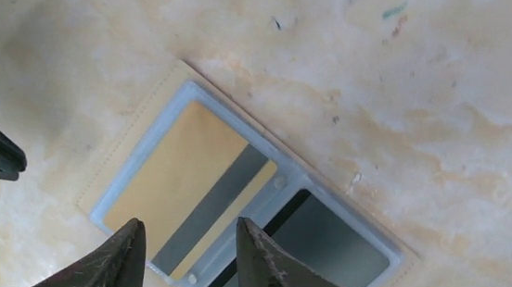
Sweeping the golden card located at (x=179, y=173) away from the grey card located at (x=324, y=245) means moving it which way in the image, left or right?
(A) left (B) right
A
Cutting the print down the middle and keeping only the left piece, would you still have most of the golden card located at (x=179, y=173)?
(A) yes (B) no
A
